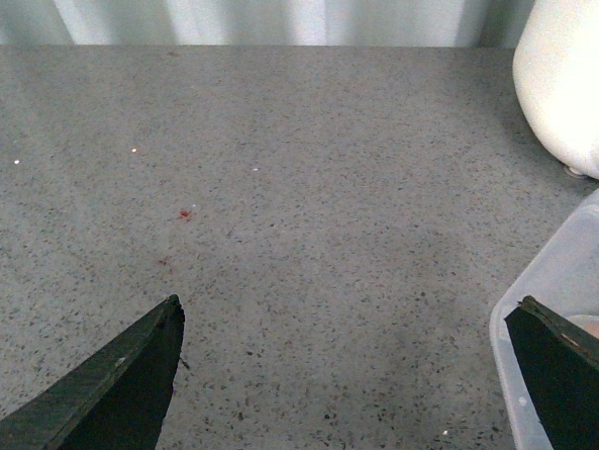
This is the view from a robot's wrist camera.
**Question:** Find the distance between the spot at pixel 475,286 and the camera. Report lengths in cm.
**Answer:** 24.4 cm

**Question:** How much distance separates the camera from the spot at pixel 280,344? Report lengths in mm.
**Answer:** 225 mm

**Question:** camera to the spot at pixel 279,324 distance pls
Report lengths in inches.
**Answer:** 9.2 in

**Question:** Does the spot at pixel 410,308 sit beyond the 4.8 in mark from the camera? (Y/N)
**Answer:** Y

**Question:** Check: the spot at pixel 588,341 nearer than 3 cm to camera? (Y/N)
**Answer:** N

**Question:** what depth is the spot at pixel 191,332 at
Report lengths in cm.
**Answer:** 23.4 cm

